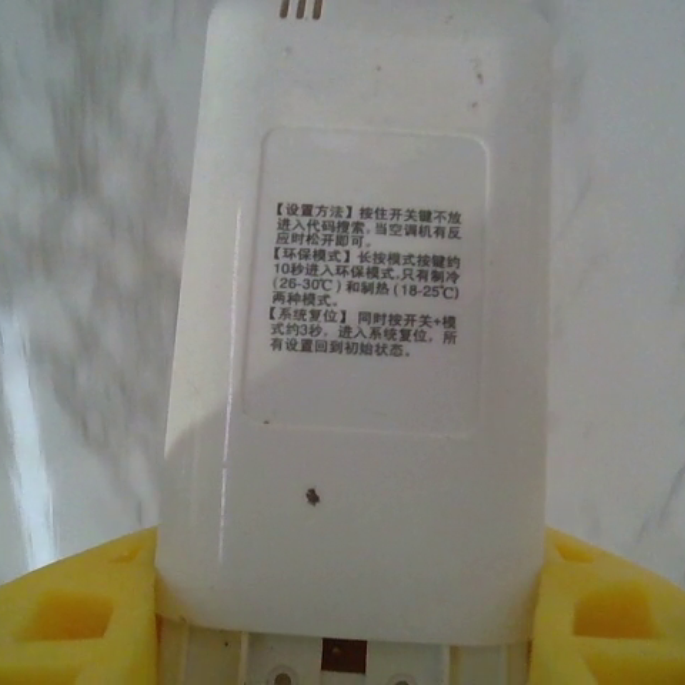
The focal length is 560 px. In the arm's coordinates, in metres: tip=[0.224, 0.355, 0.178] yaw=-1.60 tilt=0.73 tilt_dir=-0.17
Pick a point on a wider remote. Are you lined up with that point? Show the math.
Wider remote: pixel (357, 357)
Going straight down, the gripper lands at: (338, 563)
Gap right in the picture: about -0.001 m
Gap up in the picture: about 0.028 m
Picture right, in the arm's axes = (cos(yaw), sin(yaw)) = (cos(-1.60), sin(-1.60)) = (-0.029, -1.000)
Picture up, in the arm's axes = (-sin(yaw), cos(yaw)) = (1.000, -0.029)
Move = gap right * picture right + gap up * picture up = -0.001 * (-0.029, -1.000) + 0.028 * (1.000, -0.029) = (0.028, 0.000) m
Target = tip + move = (0.224, 0.355) + (0.028, 0.000) = (0.252, 0.355) m
Distance to move = sqrt(0.028^2 + 0.000^2) = 0.028 m
Lined up (within 0.02 m)? 0.028 >= 0.02, so no
